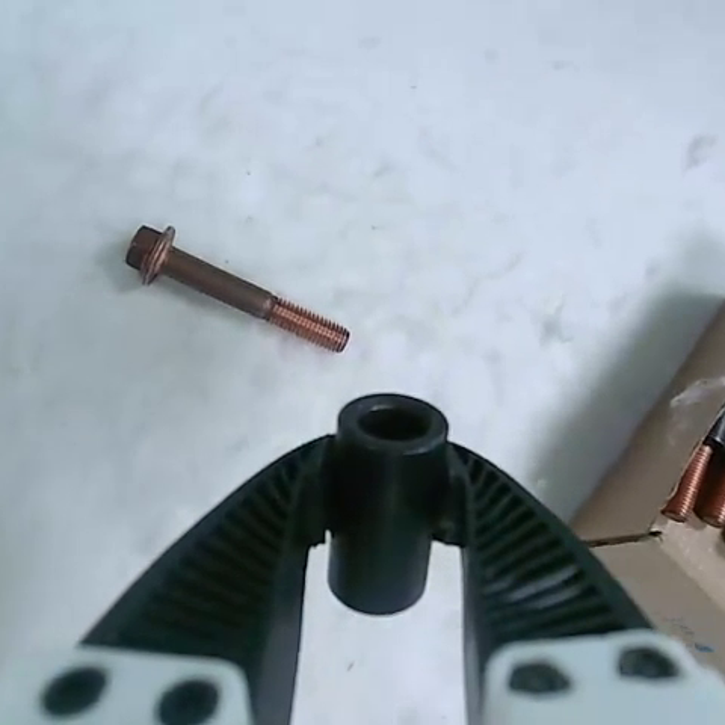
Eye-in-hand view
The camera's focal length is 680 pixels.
Question: Okay, the black sleeve versus the bolt: which one's closer to the camera?
Answer: The black sleeve.

Question: How far does the black sleeve @ (385, 497) sit from the bolt @ (234, 287)? No need to be exact.
Answer: ~5 inches.

